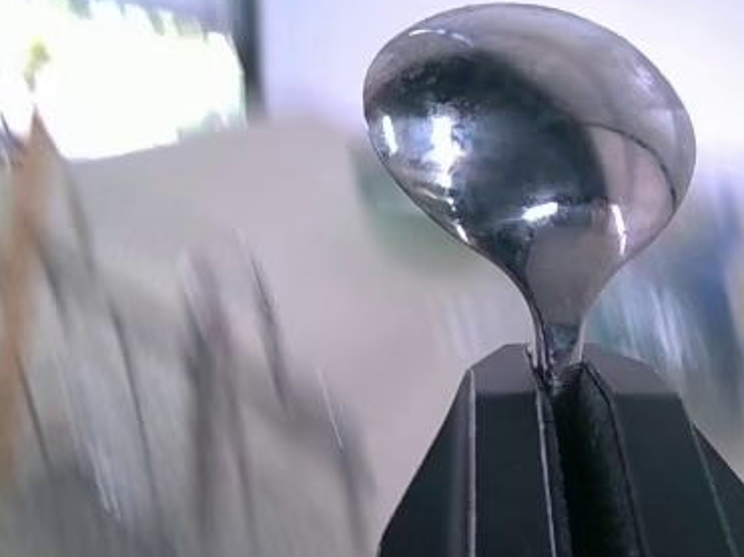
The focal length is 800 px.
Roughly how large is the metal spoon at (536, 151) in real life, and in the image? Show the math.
Real size ≈ 3.8 cm
Opposite edges: (445, 228), (646, 60)
Size in the image = √((646 - 445)² + (228 - 60)²) = 262 px
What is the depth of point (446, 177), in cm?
10.7
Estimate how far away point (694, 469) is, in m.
0.069
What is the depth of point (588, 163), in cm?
10.1
